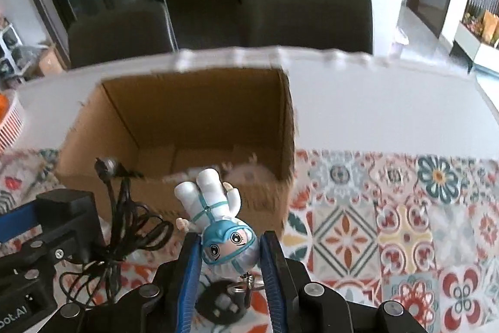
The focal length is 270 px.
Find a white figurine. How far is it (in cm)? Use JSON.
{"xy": [229, 241], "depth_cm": 10.9}
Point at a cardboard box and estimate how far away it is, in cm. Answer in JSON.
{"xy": [161, 124], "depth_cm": 36.5}
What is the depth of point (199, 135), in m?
0.376
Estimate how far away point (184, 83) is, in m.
0.300
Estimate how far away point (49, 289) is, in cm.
8.5
